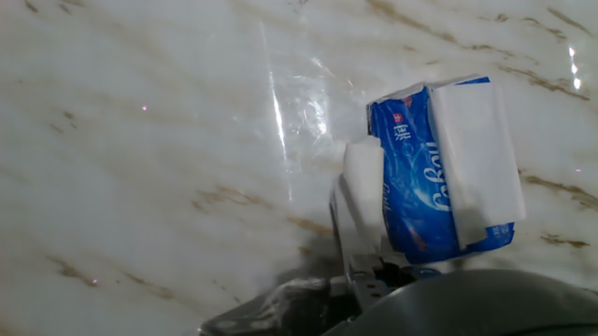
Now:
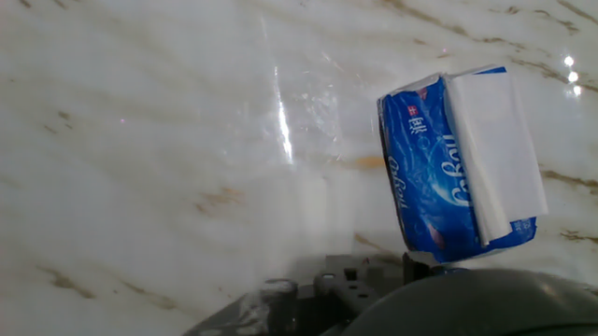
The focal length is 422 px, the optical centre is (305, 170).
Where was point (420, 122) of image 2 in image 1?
[405, 129]
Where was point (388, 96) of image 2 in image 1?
[374, 103]
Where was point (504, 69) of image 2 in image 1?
[487, 79]
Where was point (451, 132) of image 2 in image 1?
[434, 139]
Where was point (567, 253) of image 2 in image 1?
[547, 255]
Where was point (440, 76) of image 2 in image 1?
[424, 85]
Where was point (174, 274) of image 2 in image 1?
[171, 267]
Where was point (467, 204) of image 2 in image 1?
[447, 209]
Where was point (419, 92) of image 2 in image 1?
[404, 100]
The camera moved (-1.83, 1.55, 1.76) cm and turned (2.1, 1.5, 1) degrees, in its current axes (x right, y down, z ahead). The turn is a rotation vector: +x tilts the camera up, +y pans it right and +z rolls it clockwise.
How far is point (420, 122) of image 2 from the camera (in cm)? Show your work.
Same point in image 1: (405, 129)
Lens distortion: small
Corrected for the turn = (405, 129) rotated by (-2.1, -1.5, -1) degrees = (393, 143)
Shift in x = 393 - 420 = -27 px
Pixels from centre = 393 - 305 = 88 px
Depth = (focal length * move right - pixels from centre * move ahead) / shift = (422 * (-1.83) - 88 * 1.76) / (-27) = (-772.26 - 154.88) / (-27) = -927.14 / (-27) = 34.3 cm
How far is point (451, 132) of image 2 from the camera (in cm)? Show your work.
Same point in image 1: (434, 139)
Lens distortion: small
Corrected for the turn = (434, 139) rotated by (-2.1, -1.5, -1) degrees = (421, 153)
Shift in x = 421 - 451 = -30 px
Pixels from centre = 421 - 305 = 116 px
Depth = (focal length * move right - pixels from centre * move ahead) / shift = (422 * (-1.83) - 116 * 1.76) / (-30) = (-772.26 - 204.16) / (-30) = -976.42 / (-30) = 32.5 cm
